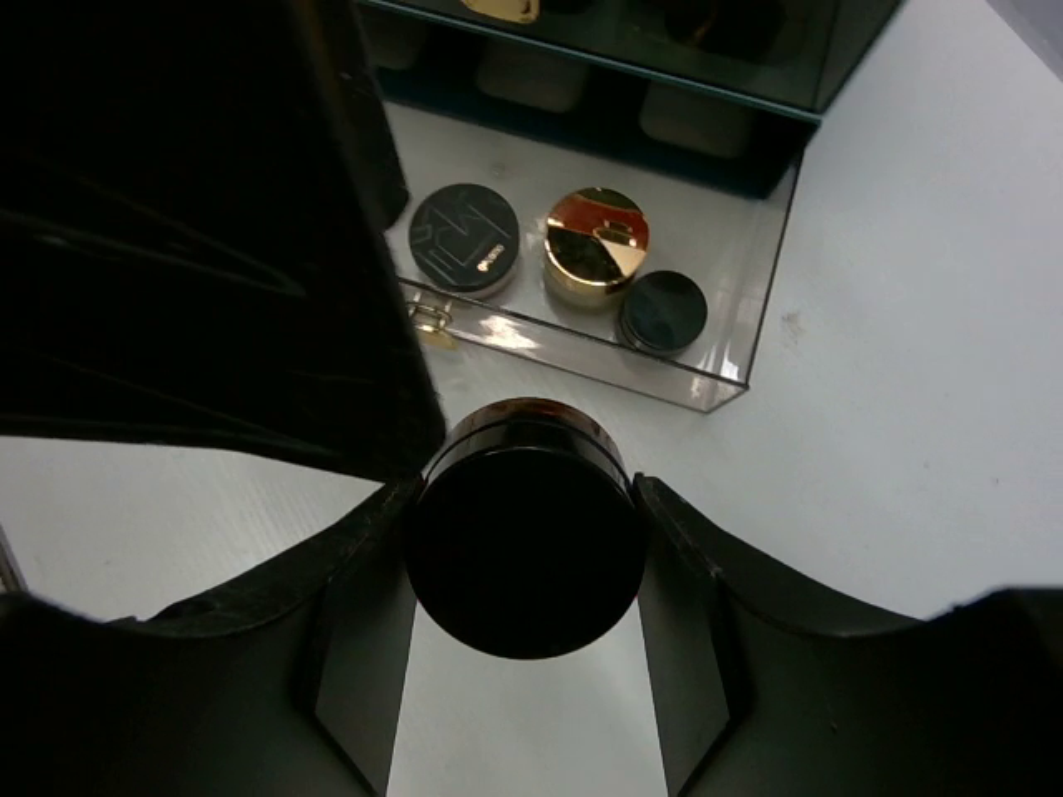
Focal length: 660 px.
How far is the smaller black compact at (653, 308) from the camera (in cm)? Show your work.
Real span ≈ 4.6 cm
Edges: (623, 296), (703, 329)
Span in pixels = √((703 − 623)² + (329 − 296)²) = 87 px
Distance from the camera = focal length × real span ÷ span in pixels = 660 × 4.6 ÷ 87 = 34.9 cm
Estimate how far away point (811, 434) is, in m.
0.368
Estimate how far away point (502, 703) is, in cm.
33.3
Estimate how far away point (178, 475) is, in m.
0.360
